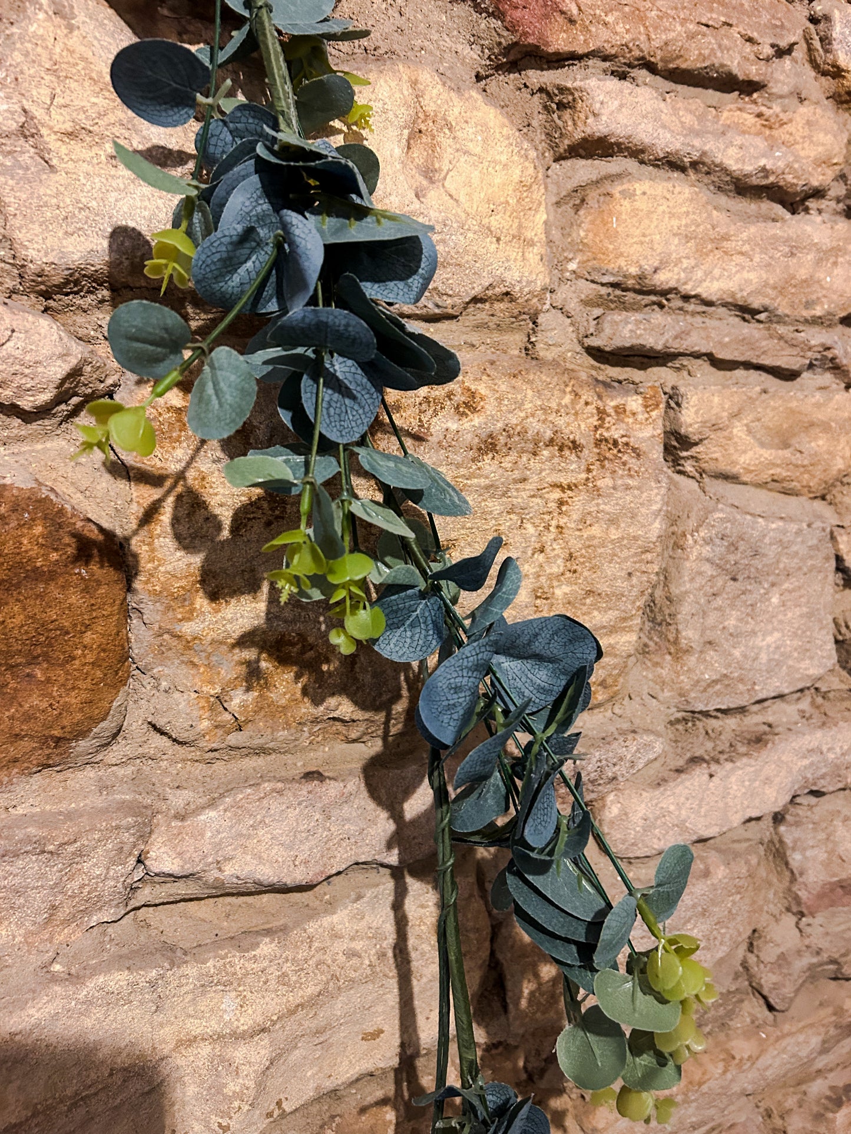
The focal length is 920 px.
**the depth at the round eucalyptus leaf at x=325, y=332?**
0.397 metres

**For this image, determine the depth of the cluster of buds at x=334, y=583.**
0.400 metres

**Determine whether the artificial eucalyptus stem at x=453, y=924 is located at a distance greater than 0.2 metres from the camera. (Y/N)**
Y

**What's the z-distance of the eucalyptus leaf at x=542, y=655 from the camera?**
0.454 metres

**Report the depth value at the point at x=701, y=212.**
0.601 metres

